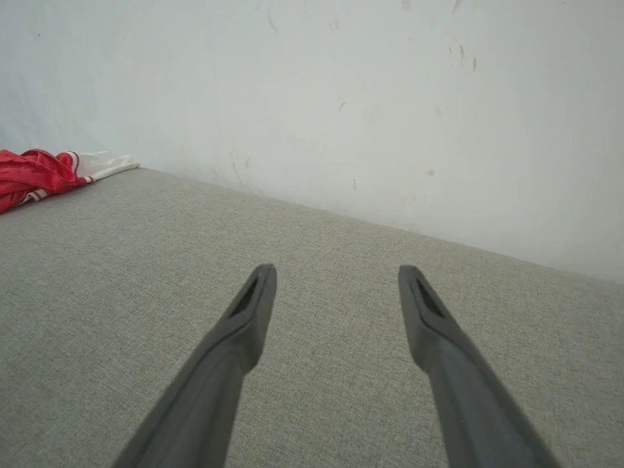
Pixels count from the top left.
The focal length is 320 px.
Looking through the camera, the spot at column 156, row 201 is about 18.4 in away.
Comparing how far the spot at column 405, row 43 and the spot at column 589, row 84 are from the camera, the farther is the spot at column 405, row 43.
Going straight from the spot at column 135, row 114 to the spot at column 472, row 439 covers 33.1 in.
